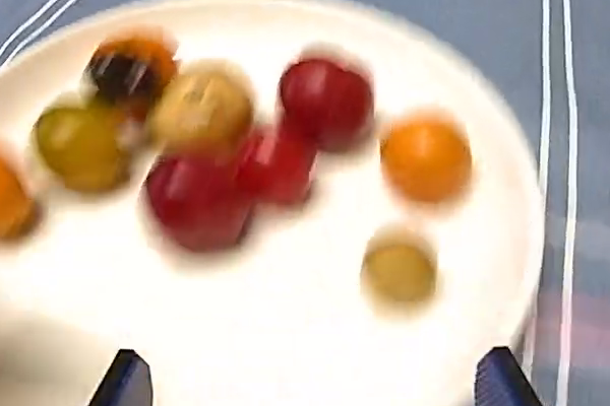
Input: Centered and lined up on top of the dark fruit @ 277,158, would the white plate @ 300,397 extend past both ends of it?
Output: yes
Input: If something is placed just right of the smooth orange fruit @ 424,149 in the picture, is it on the side of the smooth orange fruit @ 424,149 that faces the dark fruit @ 277,158?
Output: no
Input: Looking at the front of a transparency of this image, is the smooth orange fruit @ 424,149 on the left or right of the dark fruit @ 277,158?
Output: right
Input: Would a sticker reading 'bigger of the pair' be misplaced if it went on the white plate @ 300,397 rather than the smooth orange fruit @ 424,149?
Output: no
